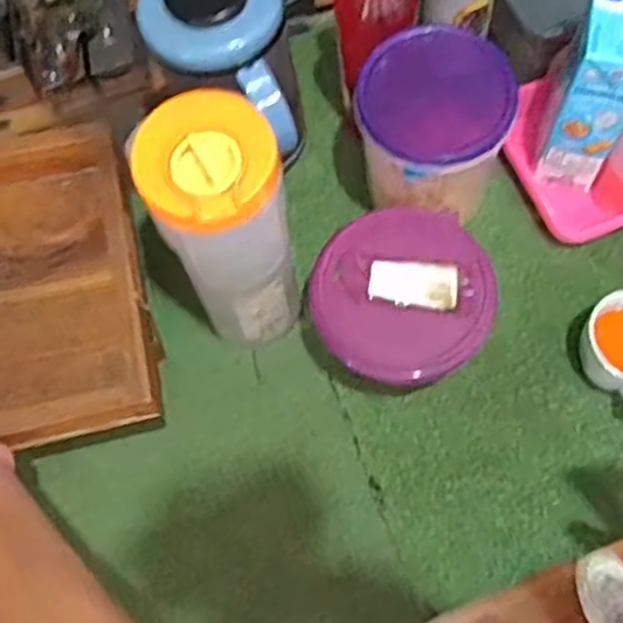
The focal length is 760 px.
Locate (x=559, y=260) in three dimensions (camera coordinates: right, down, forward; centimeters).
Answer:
(24.6, -5.2, 73.5)

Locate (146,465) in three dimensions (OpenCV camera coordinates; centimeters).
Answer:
(-14.5, 13.6, 69.0)

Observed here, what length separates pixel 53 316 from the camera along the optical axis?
0.630 meters

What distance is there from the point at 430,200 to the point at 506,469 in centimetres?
25.6

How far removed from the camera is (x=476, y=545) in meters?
0.646

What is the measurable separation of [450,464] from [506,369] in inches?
4.05

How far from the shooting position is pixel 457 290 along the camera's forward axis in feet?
2.034

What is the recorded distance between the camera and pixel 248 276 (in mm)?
599

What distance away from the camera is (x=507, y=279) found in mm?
729

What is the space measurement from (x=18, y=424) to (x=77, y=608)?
0.187 m

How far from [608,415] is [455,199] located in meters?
0.245

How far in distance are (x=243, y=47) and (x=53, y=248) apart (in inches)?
9.14

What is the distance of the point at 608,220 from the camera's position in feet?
2.421

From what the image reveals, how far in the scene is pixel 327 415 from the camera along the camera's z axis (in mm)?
703

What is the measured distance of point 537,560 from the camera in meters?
0.638

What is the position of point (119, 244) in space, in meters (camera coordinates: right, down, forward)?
(-0.147, -0.053, 0.593)

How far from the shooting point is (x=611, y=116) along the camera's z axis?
2.083ft

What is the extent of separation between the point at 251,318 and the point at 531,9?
0.483 metres
